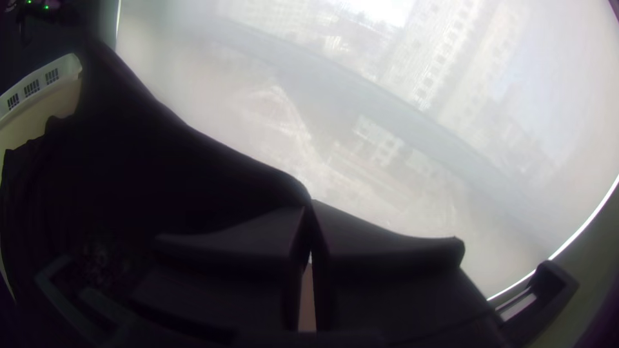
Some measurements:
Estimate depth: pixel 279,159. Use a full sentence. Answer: From the viewpoint of this photo, pixel 279,159 is 552 mm away.
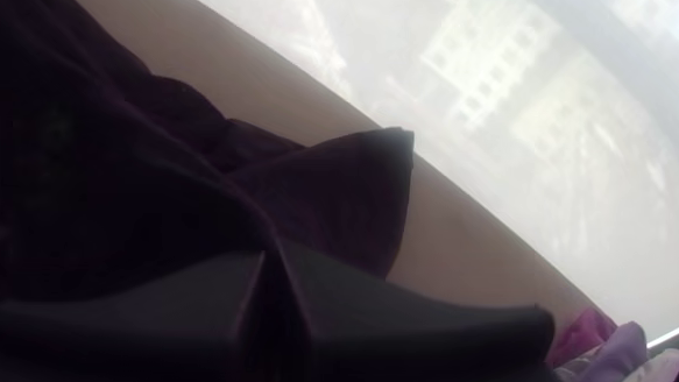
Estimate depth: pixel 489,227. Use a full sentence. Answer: From the viewpoint of this photo, pixel 489,227 is 357 mm away.
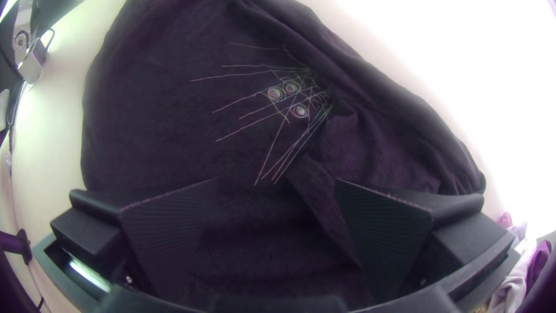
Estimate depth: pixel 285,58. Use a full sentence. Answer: From the viewpoint of this photo, pixel 285,58 is 212 mm away.
